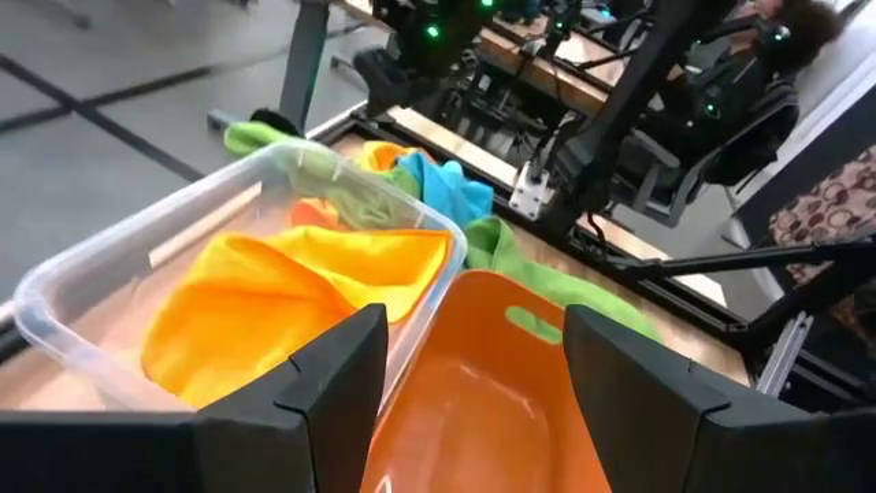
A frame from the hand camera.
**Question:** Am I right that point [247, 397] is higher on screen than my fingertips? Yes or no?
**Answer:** No

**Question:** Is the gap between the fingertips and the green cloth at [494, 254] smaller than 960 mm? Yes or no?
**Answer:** Yes

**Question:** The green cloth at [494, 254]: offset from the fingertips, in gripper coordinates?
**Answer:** Right by 52 mm; down by 130 mm; forward by 400 mm

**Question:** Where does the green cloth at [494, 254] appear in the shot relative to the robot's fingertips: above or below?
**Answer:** Above

